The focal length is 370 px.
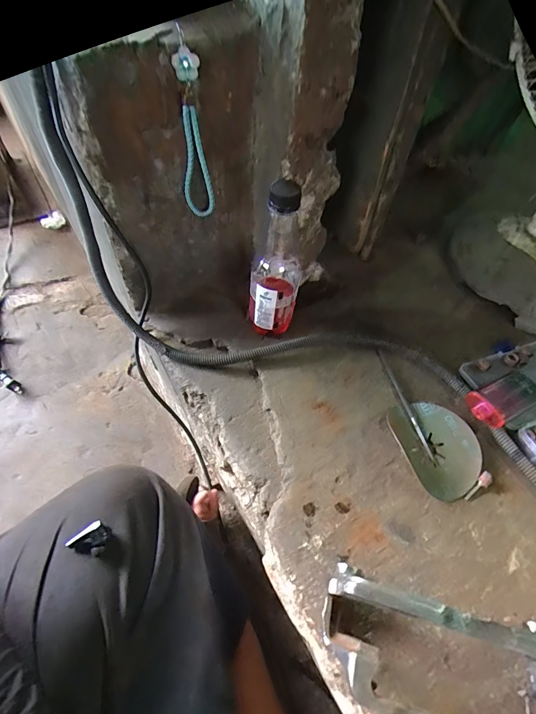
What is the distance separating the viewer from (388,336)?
50.0cm

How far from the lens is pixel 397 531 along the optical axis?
0.356m

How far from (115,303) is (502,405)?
0.482 metres

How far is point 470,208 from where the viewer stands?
682 mm

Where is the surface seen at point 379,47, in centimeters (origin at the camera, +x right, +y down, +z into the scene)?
(11.2, -30.9, 36.5)

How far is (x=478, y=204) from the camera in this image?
0.695 metres

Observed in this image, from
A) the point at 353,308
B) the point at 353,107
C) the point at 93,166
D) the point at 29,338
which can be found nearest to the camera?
the point at 93,166

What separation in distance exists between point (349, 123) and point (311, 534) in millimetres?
465

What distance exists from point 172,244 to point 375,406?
325mm

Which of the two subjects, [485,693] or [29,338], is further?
[29,338]

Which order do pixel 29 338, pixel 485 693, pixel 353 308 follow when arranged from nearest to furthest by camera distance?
pixel 485 693 < pixel 353 308 < pixel 29 338

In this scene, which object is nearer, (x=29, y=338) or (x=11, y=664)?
(x=11, y=664)

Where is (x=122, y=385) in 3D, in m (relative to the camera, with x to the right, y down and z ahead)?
(-0.277, 0.055, 0.694)

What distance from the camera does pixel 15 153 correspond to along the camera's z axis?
4.407ft

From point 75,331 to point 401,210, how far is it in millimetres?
684

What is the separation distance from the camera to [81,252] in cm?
95.8

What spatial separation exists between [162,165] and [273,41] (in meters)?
0.154

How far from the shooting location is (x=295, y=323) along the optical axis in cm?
50.1

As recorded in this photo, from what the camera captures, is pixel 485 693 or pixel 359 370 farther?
pixel 359 370

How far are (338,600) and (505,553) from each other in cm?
17.8

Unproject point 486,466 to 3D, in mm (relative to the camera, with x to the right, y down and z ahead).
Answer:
(239, 120, 400)

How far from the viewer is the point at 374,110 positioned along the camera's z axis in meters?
0.425

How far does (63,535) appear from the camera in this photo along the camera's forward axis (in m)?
0.312
